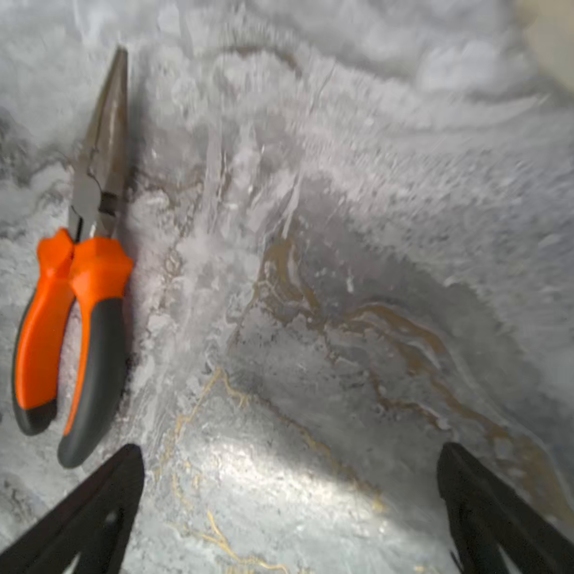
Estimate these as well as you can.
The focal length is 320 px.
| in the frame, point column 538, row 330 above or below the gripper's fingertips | above |
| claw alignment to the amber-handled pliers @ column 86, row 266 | left by 8.4 cm, up by 3.6 cm |
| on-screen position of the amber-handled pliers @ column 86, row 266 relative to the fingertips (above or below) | above |
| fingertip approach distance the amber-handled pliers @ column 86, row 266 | 5.4 cm |
